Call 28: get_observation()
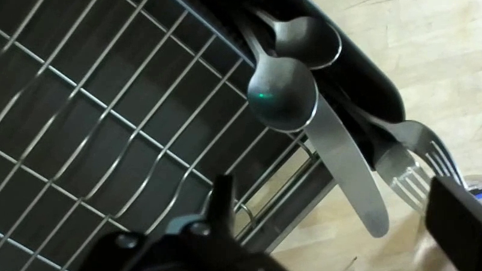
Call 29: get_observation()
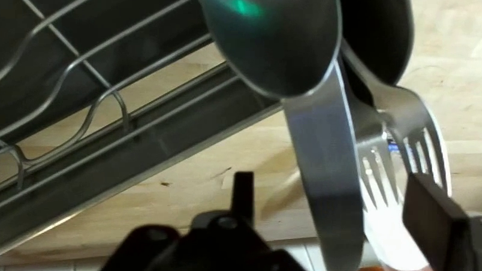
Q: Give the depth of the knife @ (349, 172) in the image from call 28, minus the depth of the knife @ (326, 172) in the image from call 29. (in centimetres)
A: 11.6 centimetres
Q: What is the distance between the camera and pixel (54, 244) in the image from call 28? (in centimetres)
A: 42.5 centimetres
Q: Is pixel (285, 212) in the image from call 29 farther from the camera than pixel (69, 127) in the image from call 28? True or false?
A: True
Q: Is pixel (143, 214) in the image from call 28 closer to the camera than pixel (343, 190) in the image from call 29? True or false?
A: False
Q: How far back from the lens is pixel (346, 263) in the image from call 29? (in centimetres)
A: 15.7 centimetres
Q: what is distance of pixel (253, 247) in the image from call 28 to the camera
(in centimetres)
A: 39.4 centimetres
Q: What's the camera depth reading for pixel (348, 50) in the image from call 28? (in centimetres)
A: 29.5 centimetres
